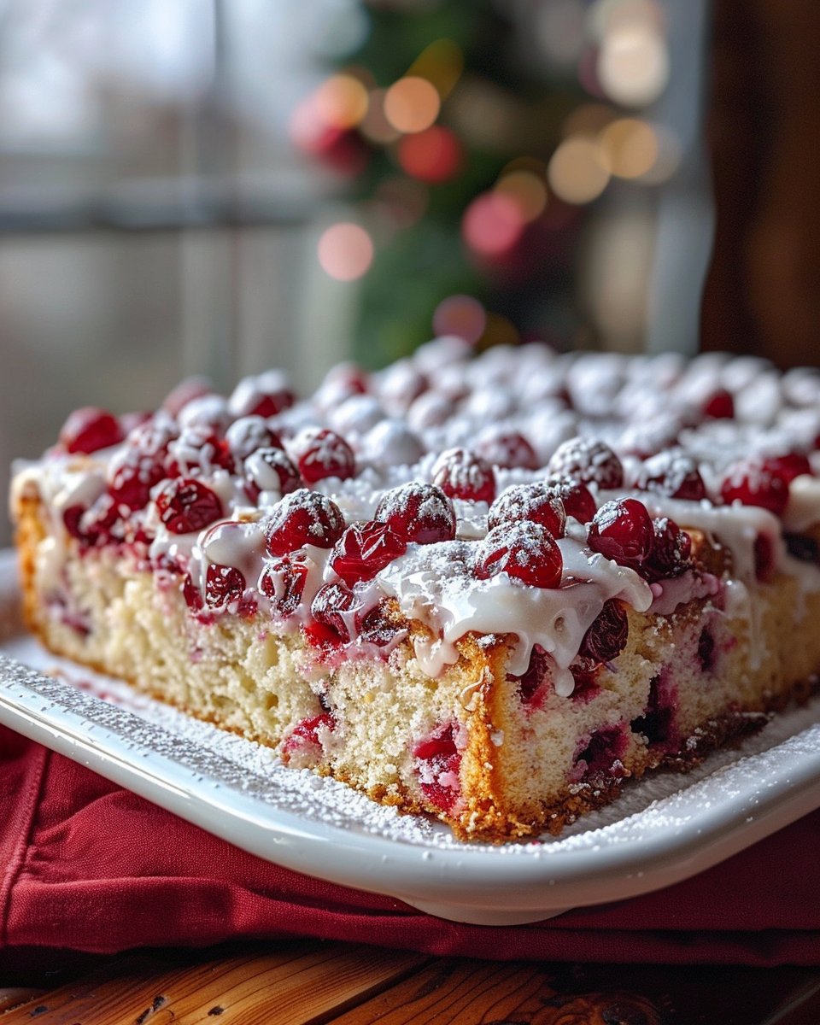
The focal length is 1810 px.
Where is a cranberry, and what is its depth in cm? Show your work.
Location: (521, 554)
Opposite edges: (478, 547), (563, 560)
Span in the image = sqrt((563 - 478)^2 + (560 - 547)^2) = 86 px
Actual span ≈ 1.5 cm
Distance from the camera = focal length * actual span / span in the image = 1810 * 1.5 / 86 = 31.6 cm
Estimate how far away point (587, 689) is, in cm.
32.5
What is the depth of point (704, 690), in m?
0.347
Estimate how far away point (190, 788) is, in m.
0.313
